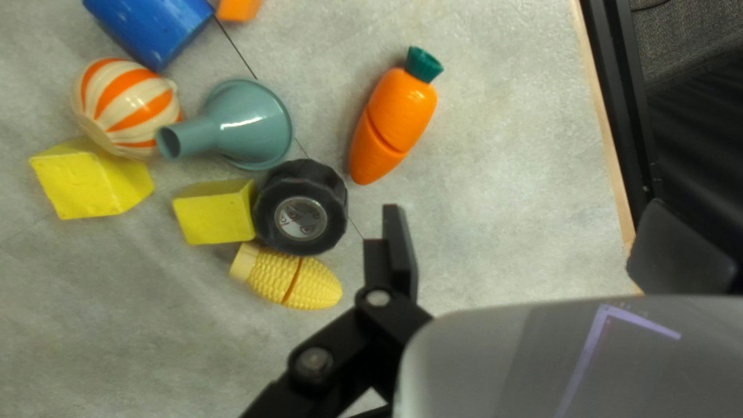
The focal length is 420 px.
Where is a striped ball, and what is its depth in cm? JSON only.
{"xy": [127, 108], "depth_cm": 19.3}
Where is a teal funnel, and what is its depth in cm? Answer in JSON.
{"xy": [247, 124], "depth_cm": 22.1}
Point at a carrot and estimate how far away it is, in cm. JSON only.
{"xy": [394, 116], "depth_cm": 21.4}
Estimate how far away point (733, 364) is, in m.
0.069
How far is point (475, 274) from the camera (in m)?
0.312
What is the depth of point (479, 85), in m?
0.238
